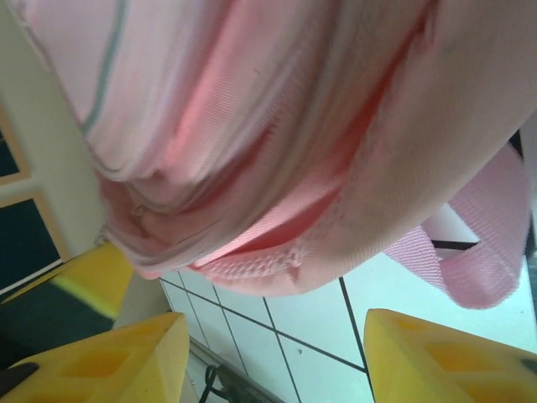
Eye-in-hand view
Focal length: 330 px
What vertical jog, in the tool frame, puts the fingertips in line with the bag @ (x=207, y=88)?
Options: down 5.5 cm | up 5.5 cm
up 5.5 cm
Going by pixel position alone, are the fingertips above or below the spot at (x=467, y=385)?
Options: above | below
above
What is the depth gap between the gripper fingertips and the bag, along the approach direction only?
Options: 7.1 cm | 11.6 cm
7.1 cm
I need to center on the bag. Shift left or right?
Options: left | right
left
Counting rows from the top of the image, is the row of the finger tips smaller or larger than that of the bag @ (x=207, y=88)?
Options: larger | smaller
larger
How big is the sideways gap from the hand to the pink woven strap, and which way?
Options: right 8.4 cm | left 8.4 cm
right 8.4 cm
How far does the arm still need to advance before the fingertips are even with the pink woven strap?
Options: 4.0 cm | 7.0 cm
4.0 cm
